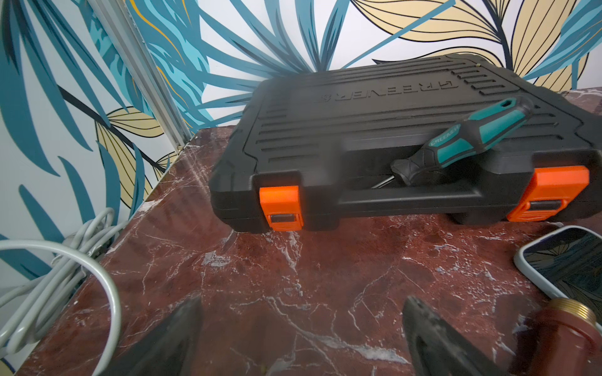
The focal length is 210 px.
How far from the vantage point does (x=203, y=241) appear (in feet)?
0.801

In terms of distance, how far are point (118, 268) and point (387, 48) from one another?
0.483 m

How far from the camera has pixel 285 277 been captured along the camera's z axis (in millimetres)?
202

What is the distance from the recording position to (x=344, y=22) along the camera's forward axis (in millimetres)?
340

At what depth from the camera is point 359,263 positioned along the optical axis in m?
0.201

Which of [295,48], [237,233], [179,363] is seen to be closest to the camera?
[179,363]

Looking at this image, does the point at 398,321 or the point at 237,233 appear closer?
the point at 398,321

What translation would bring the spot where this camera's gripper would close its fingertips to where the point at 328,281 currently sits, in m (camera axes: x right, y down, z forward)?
(0.025, 0.031, 0.098)

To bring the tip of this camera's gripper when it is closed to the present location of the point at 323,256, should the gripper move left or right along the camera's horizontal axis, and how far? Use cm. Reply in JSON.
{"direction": "right", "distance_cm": 2.3}

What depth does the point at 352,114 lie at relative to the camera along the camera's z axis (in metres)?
0.246

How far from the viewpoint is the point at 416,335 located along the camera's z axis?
83 millimetres

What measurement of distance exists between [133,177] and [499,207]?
19.68 inches

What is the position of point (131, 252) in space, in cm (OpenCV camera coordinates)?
(-19.9, 7.2, 24.7)

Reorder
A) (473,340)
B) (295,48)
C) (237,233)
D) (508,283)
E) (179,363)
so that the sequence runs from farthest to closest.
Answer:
(295,48)
(237,233)
(508,283)
(473,340)
(179,363)

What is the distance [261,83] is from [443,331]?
38.1 centimetres

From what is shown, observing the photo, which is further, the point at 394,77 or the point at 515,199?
the point at 394,77

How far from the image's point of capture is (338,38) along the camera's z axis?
35.4cm

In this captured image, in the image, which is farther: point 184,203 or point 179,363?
point 184,203

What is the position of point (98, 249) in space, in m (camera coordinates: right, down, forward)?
(-0.251, 0.073, 0.260)

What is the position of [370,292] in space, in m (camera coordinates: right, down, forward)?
(0.061, 0.086, 0.182)

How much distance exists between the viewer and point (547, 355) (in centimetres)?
12.4

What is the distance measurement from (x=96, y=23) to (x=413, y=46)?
0.504 metres

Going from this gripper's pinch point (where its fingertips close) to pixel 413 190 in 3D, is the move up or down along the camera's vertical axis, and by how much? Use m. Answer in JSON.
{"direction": "up", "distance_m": 0.047}

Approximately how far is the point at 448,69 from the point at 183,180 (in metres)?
0.425

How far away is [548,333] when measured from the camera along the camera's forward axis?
0.134 metres

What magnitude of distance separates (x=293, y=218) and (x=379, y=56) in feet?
1.071

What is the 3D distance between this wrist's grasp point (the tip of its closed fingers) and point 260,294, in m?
0.113
